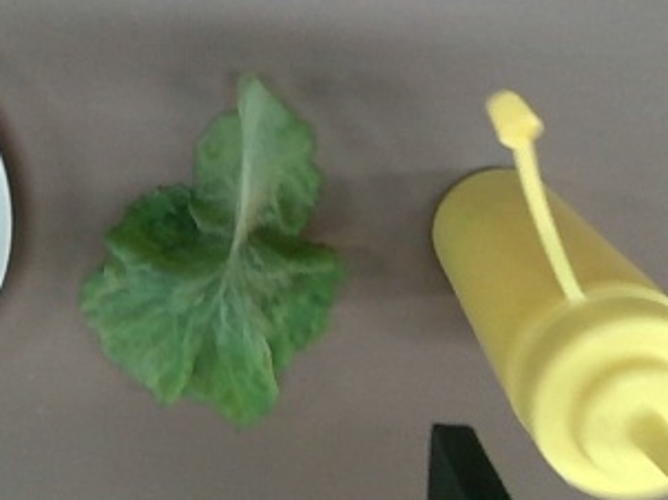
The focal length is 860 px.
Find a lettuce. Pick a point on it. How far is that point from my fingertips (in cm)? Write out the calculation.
Where the fingertips would meet: at (185, 445), depth ≈ 16.4 cm
Lettuce: at (220, 271), depth ≈ 40.4 cm
Forward = object depth - fingertip depth = 40.4 - 16.4 = 24.0 cm
Right of the fingertips ≈ 0.1 cm
Down from the fingertips ≈ 0.5 cm
Distance = √(forward² + right² + down²) = √(24.0² + 0.1² + 0.5²) = 24.0 cm
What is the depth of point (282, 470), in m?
0.449
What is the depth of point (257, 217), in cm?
39.9
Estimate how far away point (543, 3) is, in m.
0.387
